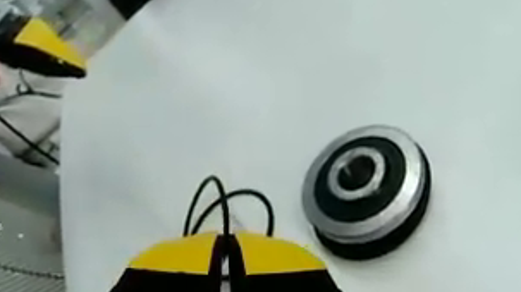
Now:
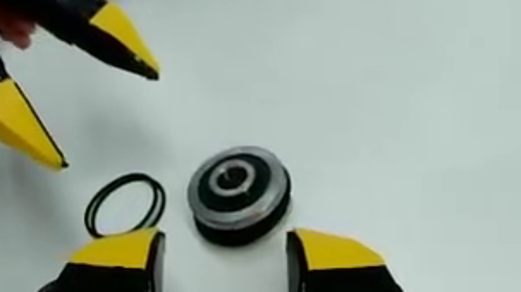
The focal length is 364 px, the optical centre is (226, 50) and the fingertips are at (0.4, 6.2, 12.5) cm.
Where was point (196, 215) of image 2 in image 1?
[318, 228]
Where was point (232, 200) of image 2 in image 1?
[363, 203]
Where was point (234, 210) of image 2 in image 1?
[368, 217]
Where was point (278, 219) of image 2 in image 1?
[422, 216]
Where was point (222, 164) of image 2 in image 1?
[340, 156]
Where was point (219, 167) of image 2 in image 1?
[337, 161]
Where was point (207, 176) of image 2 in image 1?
[323, 175]
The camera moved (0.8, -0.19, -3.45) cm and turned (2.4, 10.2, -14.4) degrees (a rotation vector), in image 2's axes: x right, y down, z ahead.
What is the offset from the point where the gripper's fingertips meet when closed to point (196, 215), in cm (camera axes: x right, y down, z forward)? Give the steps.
In image 1: (318, 228)
Lens distortion: too large to triangulate
Estimated depth ≈ 13.8 cm
Right of the camera ≈ -1.2 cm
Down from the camera ≈ 6.8 cm
Offset = (right, down, depth) - fingertips = (-1.2, 6.8, 13.8) - (0.4, 6.2, 12.5) = (-1.6, 0.6, 1.3) cm
Between the fingers? maybe
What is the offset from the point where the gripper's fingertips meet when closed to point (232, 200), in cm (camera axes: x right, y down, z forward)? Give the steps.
In image 1: (363, 203)
Lens distortion: too large to triangulate
Estimated depth ≈ 13.5 cm
Right of the camera ≈ 0.3 cm
Down from the camera ≈ 5.9 cm
Offset = (right, down, depth) - fingertips = (0.3, 5.9, 13.5) - (0.4, 6.2, 12.5) = (-0.1, -0.3, 1.0) cm
Between the fingers? maybe
